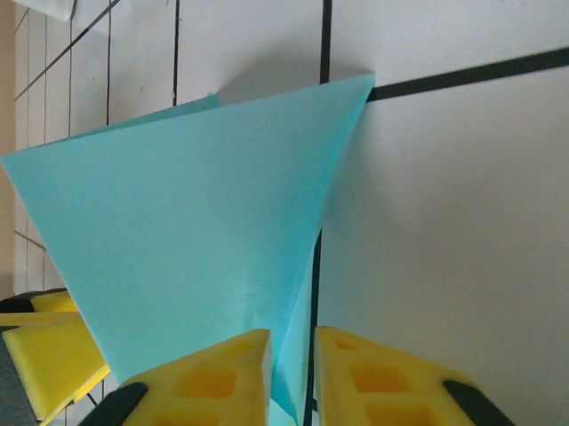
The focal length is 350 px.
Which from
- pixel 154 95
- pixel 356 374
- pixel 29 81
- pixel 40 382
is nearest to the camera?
pixel 356 374

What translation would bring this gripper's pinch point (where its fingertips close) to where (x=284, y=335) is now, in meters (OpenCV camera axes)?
(-0.002, 0.006, 0.025)

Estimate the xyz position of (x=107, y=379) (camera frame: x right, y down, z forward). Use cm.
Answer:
(-13.2, 12.1, 25.9)

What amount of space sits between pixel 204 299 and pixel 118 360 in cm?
4.4

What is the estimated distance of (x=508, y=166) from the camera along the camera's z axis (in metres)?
0.078

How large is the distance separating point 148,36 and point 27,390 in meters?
0.187

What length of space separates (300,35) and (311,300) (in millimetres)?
91

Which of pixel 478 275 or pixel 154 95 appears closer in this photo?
pixel 478 275

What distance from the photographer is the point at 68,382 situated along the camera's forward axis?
13.1 cm

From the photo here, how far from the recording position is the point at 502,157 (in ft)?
0.258

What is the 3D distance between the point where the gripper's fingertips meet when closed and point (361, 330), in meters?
0.024

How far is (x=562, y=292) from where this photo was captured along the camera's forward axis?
7.1 centimetres

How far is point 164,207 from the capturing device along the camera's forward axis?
128 mm

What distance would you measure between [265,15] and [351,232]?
91 mm

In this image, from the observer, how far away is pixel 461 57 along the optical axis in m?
0.084

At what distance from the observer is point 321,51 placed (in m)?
0.115

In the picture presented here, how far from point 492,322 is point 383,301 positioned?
28 millimetres

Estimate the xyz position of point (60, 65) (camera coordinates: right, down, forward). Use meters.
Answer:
(-0.221, -0.150, 0.344)

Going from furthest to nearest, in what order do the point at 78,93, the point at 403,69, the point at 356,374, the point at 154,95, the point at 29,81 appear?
the point at 29,81 > the point at 78,93 > the point at 154,95 > the point at 403,69 > the point at 356,374

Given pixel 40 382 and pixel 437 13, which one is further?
pixel 40 382

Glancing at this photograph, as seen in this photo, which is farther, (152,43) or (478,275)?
(152,43)

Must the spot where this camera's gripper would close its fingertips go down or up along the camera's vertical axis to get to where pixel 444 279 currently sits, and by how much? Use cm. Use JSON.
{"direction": "up", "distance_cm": 1.9}

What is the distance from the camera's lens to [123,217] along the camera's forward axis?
134 millimetres

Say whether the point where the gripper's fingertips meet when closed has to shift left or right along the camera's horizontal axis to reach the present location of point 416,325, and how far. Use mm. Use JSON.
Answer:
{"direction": "right", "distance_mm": 33}

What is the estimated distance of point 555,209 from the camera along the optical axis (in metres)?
0.072

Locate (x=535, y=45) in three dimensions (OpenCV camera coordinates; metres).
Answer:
(0.054, -0.037, 0.074)

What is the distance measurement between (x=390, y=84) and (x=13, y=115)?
66.8cm
